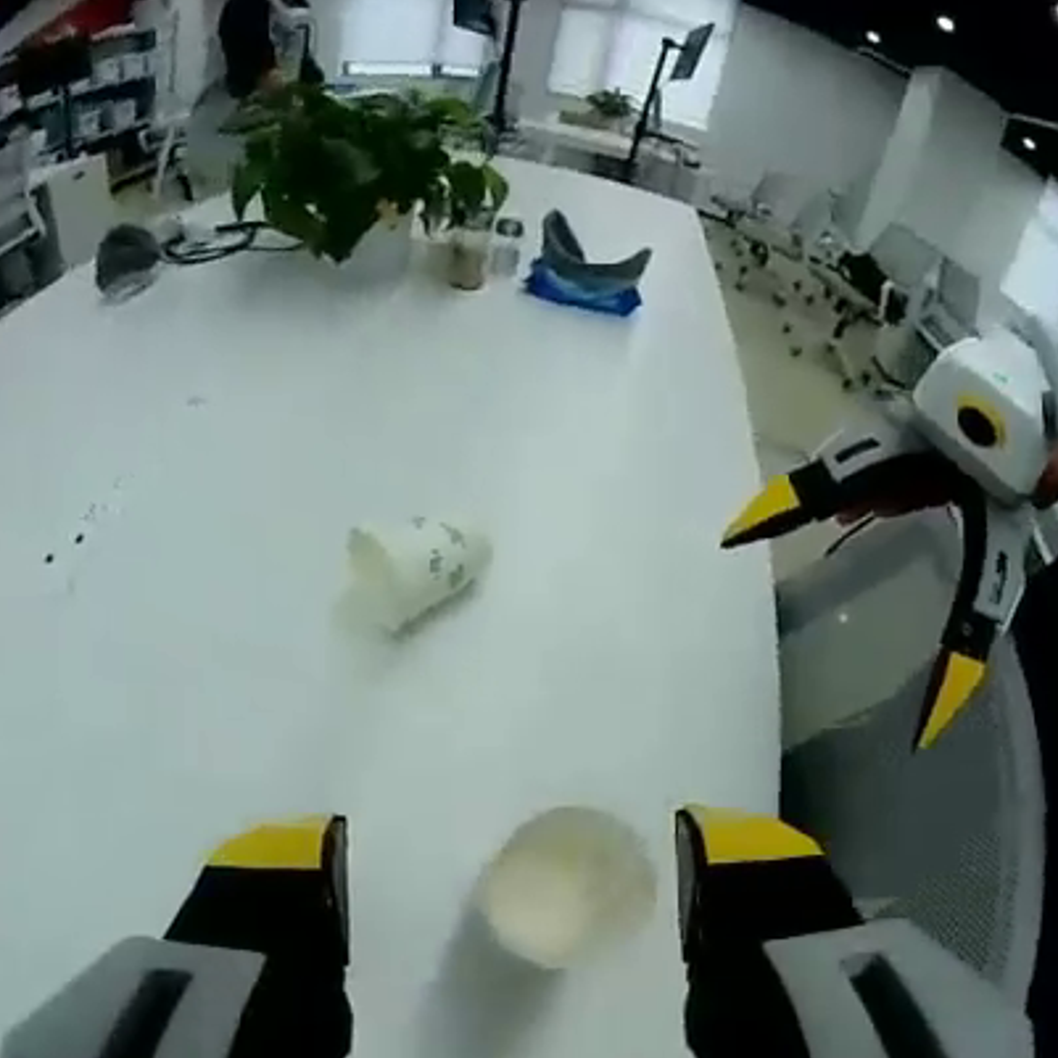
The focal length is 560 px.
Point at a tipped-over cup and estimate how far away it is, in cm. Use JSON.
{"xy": [415, 571], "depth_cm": 35.0}
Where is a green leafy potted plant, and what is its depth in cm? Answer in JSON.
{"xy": [349, 164], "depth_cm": 51.8}
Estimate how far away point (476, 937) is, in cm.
26.3
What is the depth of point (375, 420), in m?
0.522
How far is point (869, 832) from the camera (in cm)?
28.3
